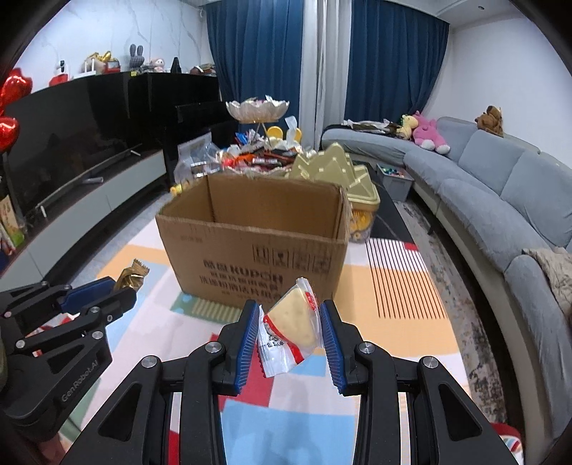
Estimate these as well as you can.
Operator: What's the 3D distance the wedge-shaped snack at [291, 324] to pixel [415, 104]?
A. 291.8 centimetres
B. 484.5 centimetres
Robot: A
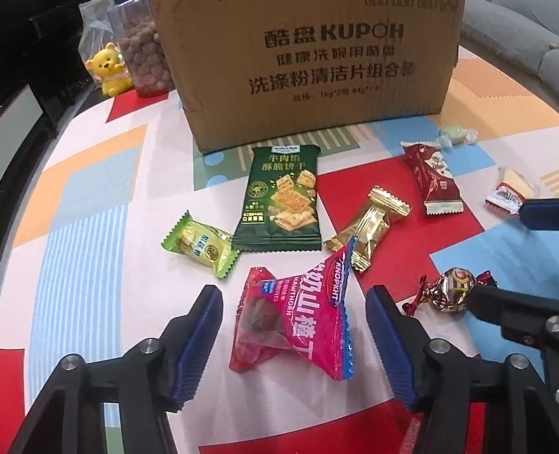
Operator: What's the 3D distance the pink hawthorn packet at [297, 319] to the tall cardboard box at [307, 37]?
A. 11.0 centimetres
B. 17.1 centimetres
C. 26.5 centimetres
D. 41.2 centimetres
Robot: B
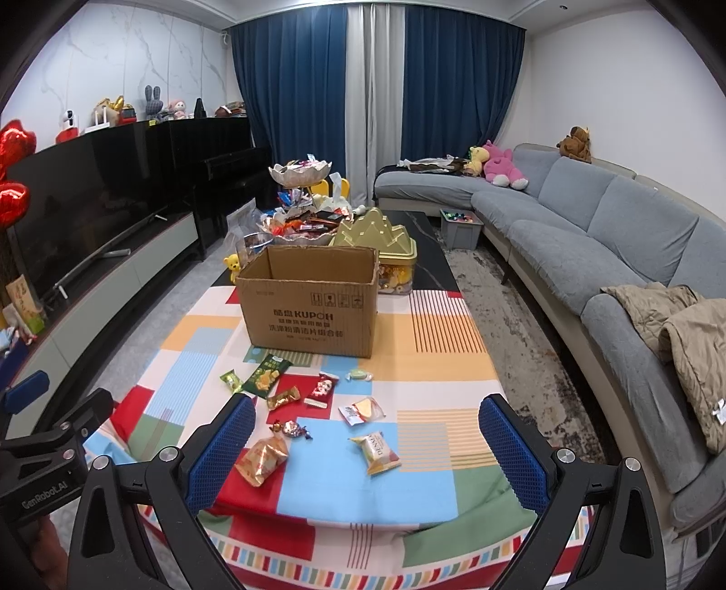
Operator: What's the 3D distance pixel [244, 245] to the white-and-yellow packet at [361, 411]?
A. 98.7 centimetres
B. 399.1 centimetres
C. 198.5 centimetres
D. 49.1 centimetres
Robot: D
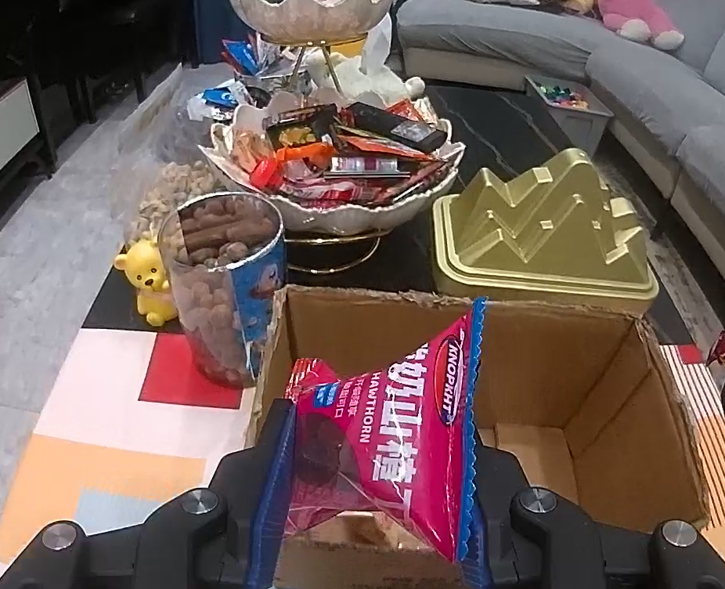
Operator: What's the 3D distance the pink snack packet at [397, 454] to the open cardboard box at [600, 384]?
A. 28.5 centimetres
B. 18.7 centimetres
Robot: A
